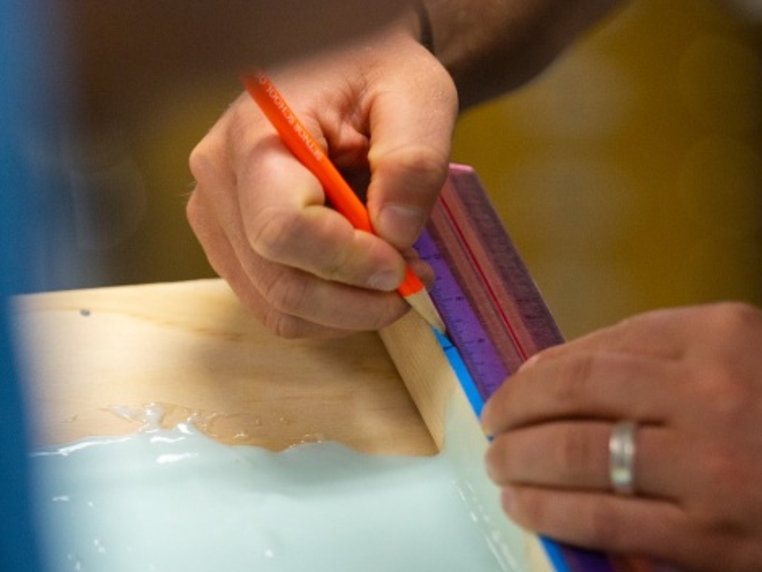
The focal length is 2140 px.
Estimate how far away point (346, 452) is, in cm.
75.3
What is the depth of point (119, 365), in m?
0.787
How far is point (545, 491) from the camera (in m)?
0.659
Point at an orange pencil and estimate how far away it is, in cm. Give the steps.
Location: (331, 182)
Edges: (247, 75), (445, 331)
Size in pixels = √((445 − 247)² + (331 − 75)²) = 324 px
Actual size ≈ 11.7 cm
Depth = focal length × actual size / size in pixels = 2140 × 11.7 / 324 = 77.3 cm
